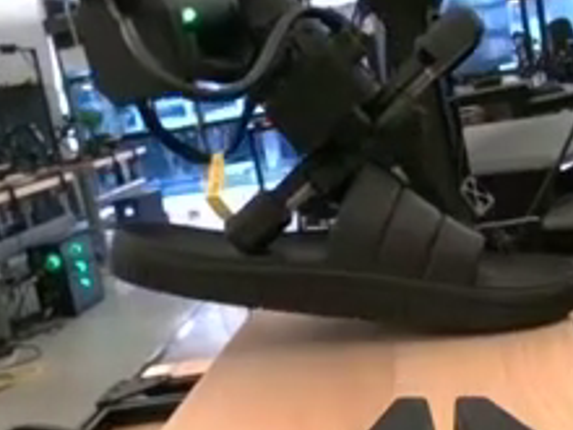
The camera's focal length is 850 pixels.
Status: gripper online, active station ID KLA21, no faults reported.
Prompt: Camera-to-point at (561, 217) range (centimeters)? Number only.
Response: 101.7

Prompt: How far does the slide at (350, 269) lie from the point of view of this shot (centimeters)? Number only.
Response: 44.7

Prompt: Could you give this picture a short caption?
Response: A black slide sandal is held by a robotic gripper at a wooden table in a busy workspace.

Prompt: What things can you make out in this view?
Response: A black sandal, dark robot gripper parts, cables, a yellow tag, a wooden tabletop, a dark box with green lights, and desks in the background.

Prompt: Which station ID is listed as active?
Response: KLA21

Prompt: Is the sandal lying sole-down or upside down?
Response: Sole-down

